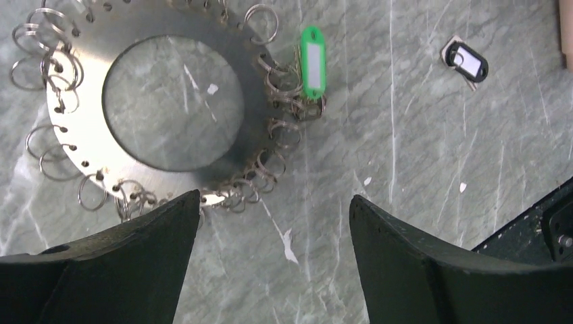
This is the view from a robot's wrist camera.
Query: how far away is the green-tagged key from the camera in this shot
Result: I'd say 7.9 inches.
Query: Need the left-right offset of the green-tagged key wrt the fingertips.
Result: 0.9 inches to the right.
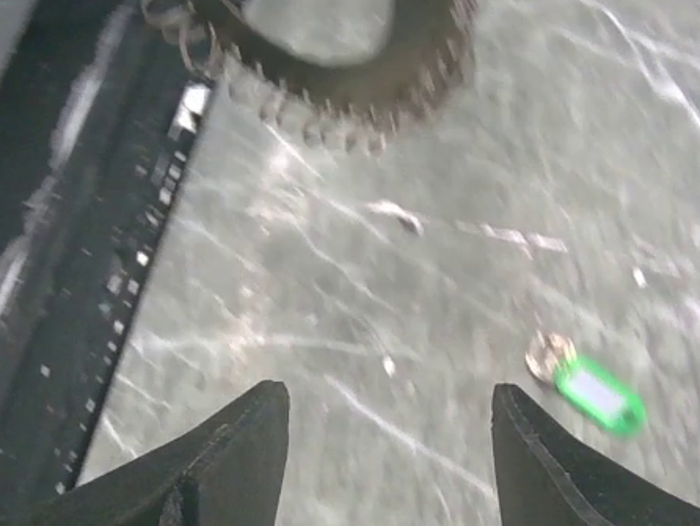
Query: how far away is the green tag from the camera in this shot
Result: I'd say 13.4 inches.
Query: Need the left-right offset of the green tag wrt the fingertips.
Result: 3.8 inches to the right.
